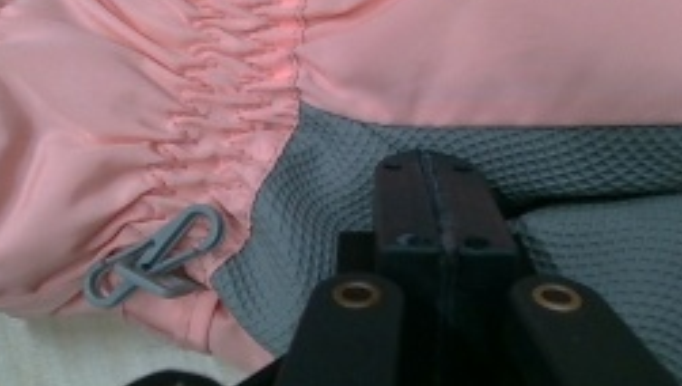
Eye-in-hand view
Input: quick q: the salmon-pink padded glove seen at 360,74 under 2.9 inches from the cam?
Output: No
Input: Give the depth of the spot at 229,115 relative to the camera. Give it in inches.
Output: 3.8 inches
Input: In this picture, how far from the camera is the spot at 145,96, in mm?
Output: 114 millimetres
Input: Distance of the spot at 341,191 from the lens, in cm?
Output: 9.7 centimetres
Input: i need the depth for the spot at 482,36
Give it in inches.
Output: 4.2 inches
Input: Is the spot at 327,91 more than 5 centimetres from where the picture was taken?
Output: Yes
